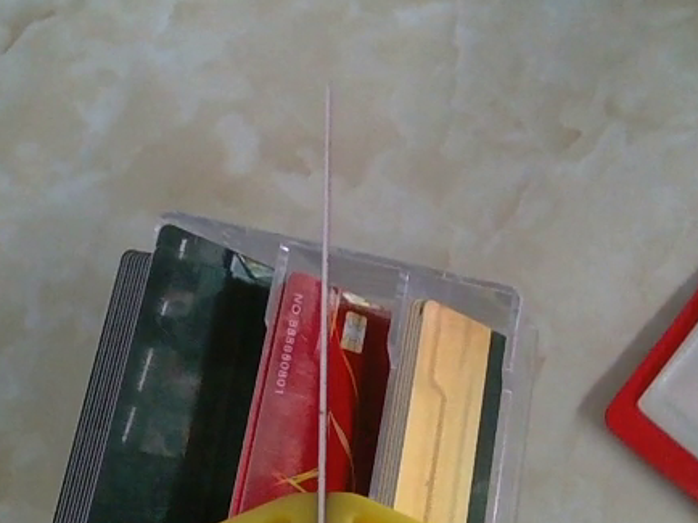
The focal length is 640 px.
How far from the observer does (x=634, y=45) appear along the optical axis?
0.831ft

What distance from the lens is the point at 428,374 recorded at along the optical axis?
0.569 feet

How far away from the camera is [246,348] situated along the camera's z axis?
169 mm

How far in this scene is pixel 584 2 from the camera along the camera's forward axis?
259 mm

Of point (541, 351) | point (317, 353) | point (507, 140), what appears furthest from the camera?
point (507, 140)

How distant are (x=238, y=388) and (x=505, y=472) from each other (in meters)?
0.10

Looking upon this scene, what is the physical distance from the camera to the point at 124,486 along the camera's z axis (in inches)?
5.58

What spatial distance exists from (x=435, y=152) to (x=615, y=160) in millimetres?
66

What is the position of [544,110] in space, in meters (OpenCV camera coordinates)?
(0.073, -0.057, 0.246)

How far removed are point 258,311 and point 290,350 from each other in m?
0.02

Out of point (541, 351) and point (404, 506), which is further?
point (541, 351)

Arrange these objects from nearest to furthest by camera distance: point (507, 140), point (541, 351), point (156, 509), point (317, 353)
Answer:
point (156, 509) < point (317, 353) < point (541, 351) < point (507, 140)

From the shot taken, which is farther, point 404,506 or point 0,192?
point 0,192

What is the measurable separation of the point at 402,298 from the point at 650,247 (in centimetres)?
10.9

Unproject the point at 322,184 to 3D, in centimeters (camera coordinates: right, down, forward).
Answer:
(-1.0, -2.8, 23.7)

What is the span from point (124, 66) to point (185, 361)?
148 millimetres

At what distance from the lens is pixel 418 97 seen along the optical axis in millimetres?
247

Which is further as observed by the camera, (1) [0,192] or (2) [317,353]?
(1) [0,192]

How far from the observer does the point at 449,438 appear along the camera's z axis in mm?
178

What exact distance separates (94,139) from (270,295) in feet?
0.40

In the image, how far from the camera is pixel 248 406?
168 mm

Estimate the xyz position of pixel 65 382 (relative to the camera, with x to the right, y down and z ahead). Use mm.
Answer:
(-100, 43, 216)

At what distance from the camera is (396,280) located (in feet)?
0.58
